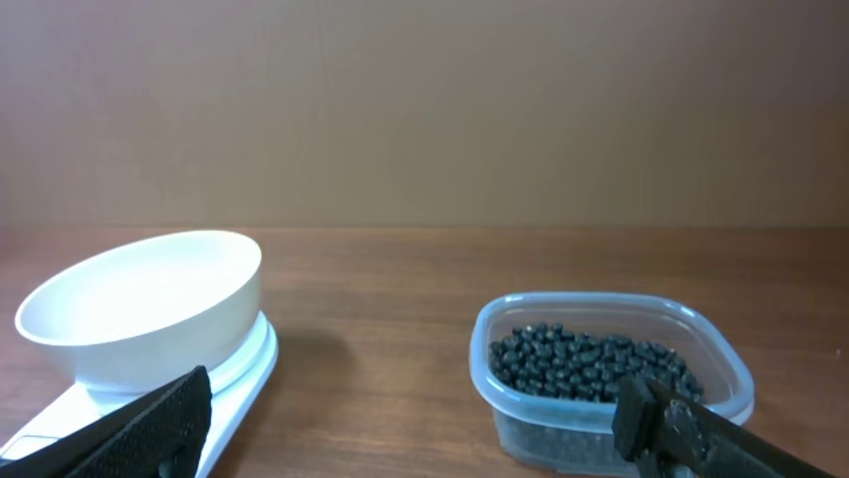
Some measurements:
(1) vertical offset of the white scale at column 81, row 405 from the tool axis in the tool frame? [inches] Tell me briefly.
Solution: Move 7.1 inches down.
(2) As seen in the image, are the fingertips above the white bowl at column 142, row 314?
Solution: No.
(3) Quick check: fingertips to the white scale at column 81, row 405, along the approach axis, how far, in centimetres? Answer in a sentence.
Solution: Measured along the approach axis, the fingertips are short of the white scale at column 81, row 405 by 16.9 centimetres.
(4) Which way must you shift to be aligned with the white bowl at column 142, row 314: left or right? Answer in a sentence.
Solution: From the hand's current position, the white bowl at column 142, row 314 is to the left.
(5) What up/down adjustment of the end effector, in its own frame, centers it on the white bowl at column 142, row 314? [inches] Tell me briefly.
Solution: Shift 6.0 inches down.
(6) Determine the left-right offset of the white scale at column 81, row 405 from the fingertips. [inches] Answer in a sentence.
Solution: The left/right gap between the gripper fingers and the white scale at column 81, row 405 measures 10.2 inches to the left.
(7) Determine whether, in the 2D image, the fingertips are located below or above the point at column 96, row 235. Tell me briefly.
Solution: In the 2D image, the fingertips are below the point at column 96, row 235.
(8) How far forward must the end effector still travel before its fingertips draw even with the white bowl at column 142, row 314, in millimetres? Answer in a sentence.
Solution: Depth-wise, along the approach, the white bowl at column 142, row 314 lies in front of the fingers by 252 millimetres.
